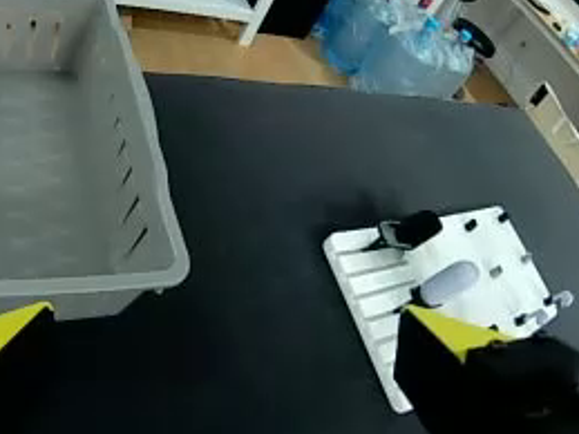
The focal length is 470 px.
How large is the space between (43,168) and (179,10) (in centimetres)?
151.7

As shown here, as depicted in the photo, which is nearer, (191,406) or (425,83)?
(191,406)

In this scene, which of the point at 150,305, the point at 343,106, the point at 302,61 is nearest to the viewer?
the point at 150,305

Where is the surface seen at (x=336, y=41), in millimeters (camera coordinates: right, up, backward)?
(230, 797, -2057)

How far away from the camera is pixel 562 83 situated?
2.484m

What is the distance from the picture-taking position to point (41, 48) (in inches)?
12.58

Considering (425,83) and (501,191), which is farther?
(425,83)

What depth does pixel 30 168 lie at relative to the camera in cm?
29.0

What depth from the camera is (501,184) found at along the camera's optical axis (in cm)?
62.1

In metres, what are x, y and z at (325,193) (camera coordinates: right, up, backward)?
(0.032, 0.021, -0.426)

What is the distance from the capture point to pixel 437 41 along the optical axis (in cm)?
187.5

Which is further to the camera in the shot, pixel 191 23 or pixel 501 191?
pixel 191 23

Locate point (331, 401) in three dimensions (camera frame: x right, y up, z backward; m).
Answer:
(0.032, -0.129, -0.310)

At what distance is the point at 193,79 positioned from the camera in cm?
42.7

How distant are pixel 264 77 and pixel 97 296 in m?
1.678

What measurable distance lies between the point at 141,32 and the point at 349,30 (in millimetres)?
930

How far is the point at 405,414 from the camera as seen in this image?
1.087ft

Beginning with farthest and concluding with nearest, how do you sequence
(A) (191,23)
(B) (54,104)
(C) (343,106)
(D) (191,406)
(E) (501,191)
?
(A) (191,23)
(E) (501,191)
(C) (343,106)
(B) (54,104)
(D) (191,406)

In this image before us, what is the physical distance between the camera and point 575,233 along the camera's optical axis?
670 millimetres

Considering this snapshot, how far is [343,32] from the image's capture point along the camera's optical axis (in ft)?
6.604

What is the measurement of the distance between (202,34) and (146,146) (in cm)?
169.0

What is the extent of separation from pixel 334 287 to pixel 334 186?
4.26 inches

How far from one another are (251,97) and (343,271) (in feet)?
0.650
